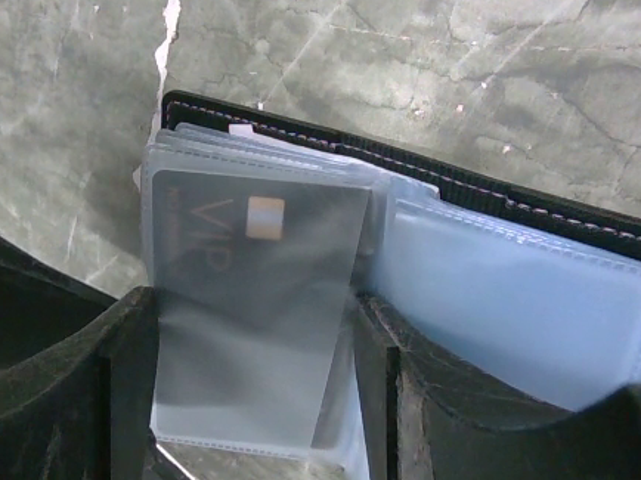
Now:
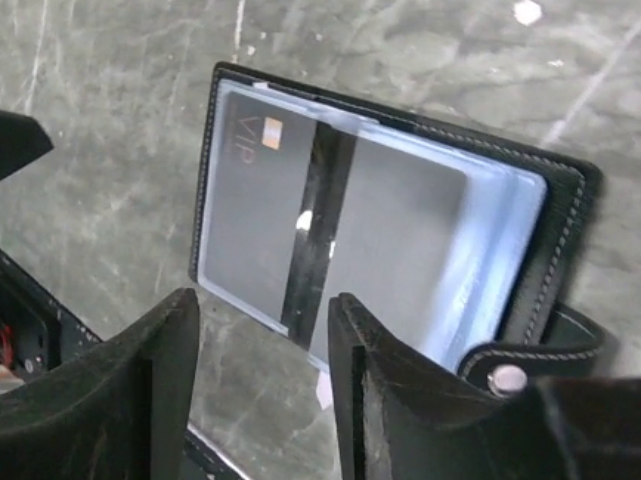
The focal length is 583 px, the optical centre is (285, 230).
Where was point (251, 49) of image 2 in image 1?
out of view
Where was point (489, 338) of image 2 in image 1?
hidden
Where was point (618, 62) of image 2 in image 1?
out of view
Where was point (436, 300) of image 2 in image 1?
hidden
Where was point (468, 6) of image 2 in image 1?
out of view
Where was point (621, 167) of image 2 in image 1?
out of view
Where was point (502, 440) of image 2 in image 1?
on the gripper
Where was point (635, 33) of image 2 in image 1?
out of view
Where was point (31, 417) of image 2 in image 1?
on the gripper
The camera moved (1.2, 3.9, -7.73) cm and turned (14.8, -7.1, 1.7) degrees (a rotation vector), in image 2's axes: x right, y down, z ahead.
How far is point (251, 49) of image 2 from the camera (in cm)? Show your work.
Match in image 1: out of view, so can't triangulate
Estimated depth ≈ 23.7 cm
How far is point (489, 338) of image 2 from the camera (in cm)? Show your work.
Match in image 1: hidden, so can't triangulate
Estimated depth ≈ 17.5 cm
